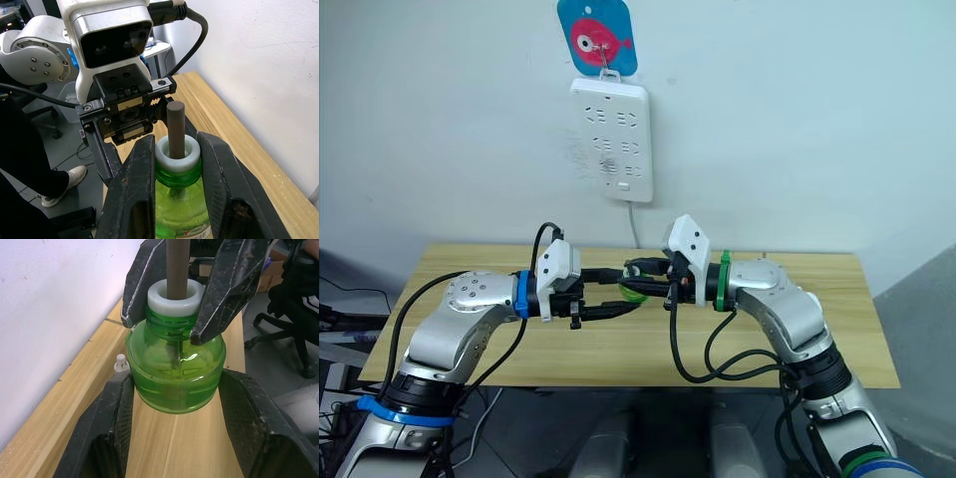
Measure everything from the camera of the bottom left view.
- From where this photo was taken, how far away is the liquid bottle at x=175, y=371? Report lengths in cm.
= 7.5
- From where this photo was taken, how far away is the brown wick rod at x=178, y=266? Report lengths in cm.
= 5.8
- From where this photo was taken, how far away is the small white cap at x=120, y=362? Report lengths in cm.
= 30.8
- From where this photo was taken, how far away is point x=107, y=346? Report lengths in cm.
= 36.5
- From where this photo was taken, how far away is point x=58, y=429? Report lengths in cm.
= 25.0
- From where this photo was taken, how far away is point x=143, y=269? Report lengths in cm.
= 7.2
